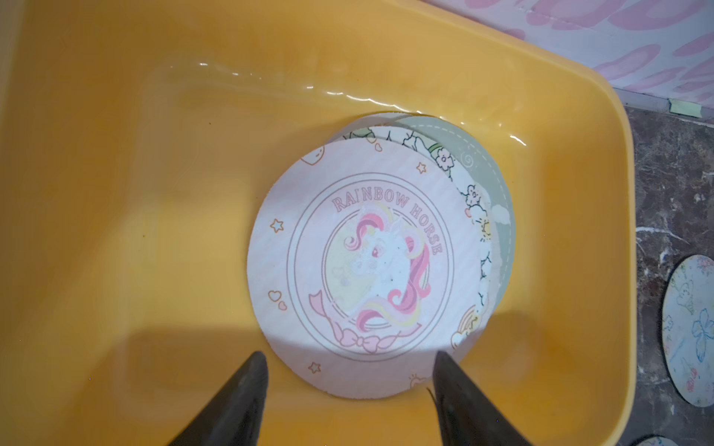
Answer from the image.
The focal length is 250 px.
The gap between the jaw tips and the top coaster at x=360, y=270 is about 8.1cm.
Moving straight along its axis, the tool tip reaches the level of the storage box at x=115, y=115 after 7.9cm.
Pointing the TCP at the storage box at x=115, y=115 means moving it in the image up.
The storage box at x=115, y=115 is positioned to the gripper's left.
